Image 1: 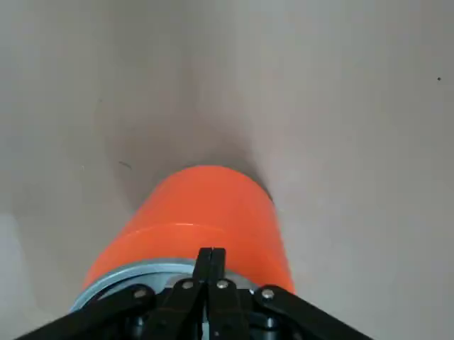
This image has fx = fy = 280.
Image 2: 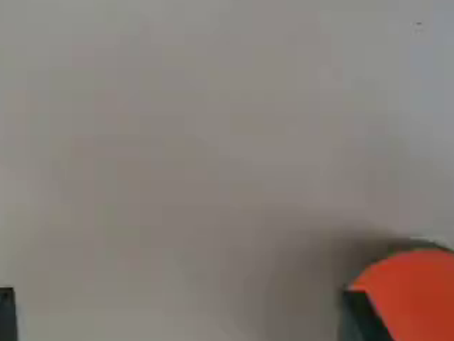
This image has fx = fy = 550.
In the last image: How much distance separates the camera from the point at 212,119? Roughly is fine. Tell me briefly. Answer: Around 23 inches.
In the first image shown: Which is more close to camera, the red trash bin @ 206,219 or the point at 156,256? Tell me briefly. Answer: Pretty sure it's the point at 156,256.
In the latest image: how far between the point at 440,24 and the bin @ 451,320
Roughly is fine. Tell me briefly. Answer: 11 inches or so.
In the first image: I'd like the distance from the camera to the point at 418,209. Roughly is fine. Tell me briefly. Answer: Depth: 14 inches.
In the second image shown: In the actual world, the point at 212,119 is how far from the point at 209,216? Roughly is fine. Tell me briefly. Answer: Around 4 inches, point to point.
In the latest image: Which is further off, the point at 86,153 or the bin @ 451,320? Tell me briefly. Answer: The more distant is the point at 86,153.
